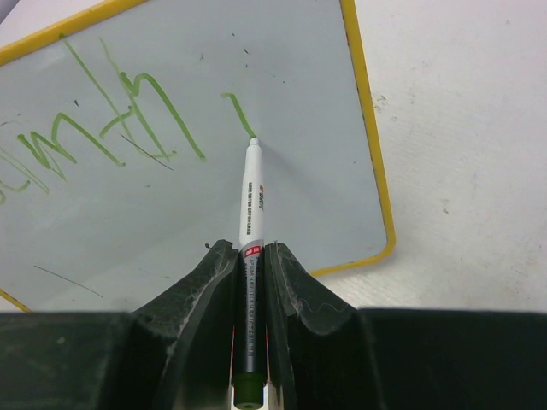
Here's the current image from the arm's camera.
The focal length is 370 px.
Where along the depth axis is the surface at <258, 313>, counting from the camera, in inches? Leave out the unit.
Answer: 4.4
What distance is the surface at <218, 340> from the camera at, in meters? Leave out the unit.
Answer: 0.075
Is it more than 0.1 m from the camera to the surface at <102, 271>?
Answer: yes
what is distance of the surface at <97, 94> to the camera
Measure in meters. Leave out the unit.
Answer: 0.172
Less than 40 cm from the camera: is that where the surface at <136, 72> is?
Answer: yes
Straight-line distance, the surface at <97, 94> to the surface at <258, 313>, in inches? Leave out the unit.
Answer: 5.2
